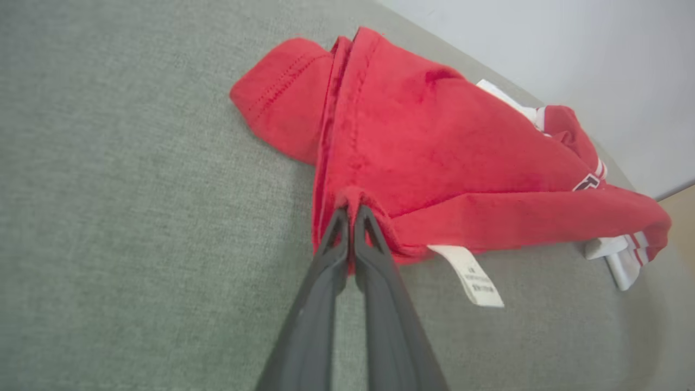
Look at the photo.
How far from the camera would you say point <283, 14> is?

Point <283, 14> lies at roughly 0.21 m from the camera.

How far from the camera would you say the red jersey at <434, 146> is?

The red jersey at <434, 146> lies at roughly 0.17 m from the camera.

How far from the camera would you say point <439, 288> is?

Point <439, 288> lies at roughly 0.16 m from the camera.

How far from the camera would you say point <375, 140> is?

Point <375, 140> lies at roughly 0.16 m from the camera.

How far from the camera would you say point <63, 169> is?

Point <63, 169> lies at roughly 0.10 m from the camera.

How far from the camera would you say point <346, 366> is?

Point <346, 366> lies at roughly 0.12 m from the camera.

